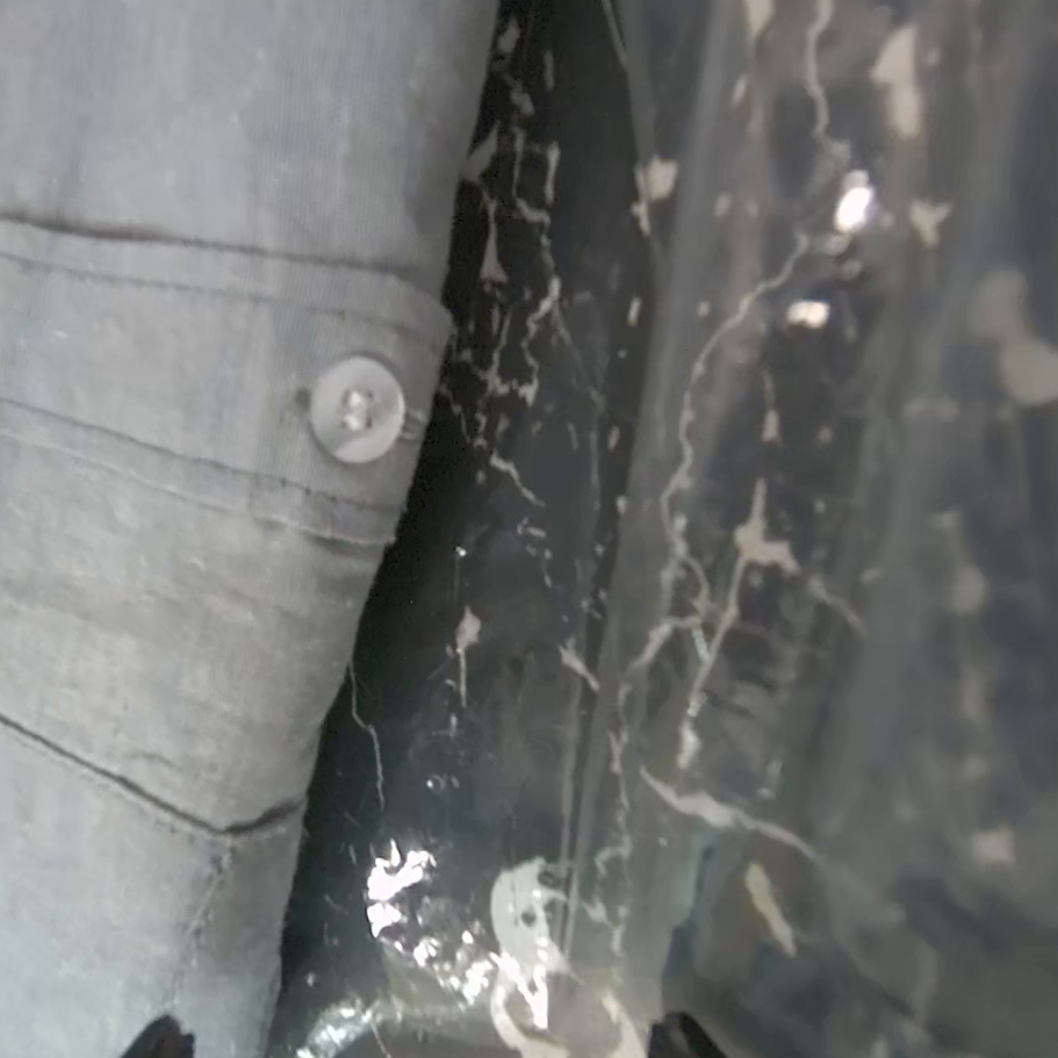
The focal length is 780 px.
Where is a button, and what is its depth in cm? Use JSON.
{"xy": [358, 407], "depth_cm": 10.0}
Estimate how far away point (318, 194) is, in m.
0.10
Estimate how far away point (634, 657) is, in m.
0.11
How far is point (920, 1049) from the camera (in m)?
0.09
